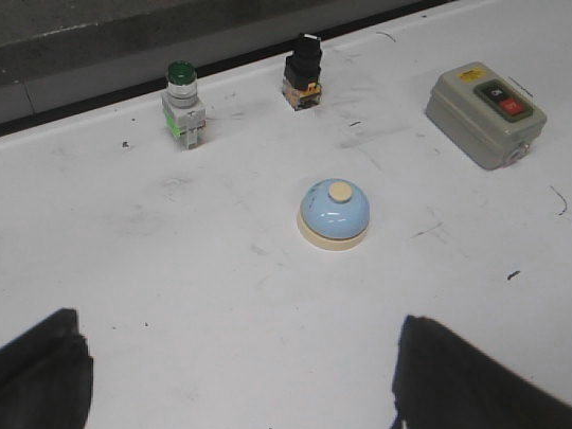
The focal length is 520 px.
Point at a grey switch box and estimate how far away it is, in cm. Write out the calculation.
Pixel: (495, 124)
Edges: (438, 78), (526, 151)
Apparent size = sqrt((526 - 438)^2 + (151 - 78)^2) = 114 px
Physical size ≈ 10.9 cm
Depth = focal length * physical size / apparent size = 520 * 10.9 / 114 = 49.7 cm
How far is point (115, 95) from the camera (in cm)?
53.7
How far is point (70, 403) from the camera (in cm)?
9.7
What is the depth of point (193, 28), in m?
0.506
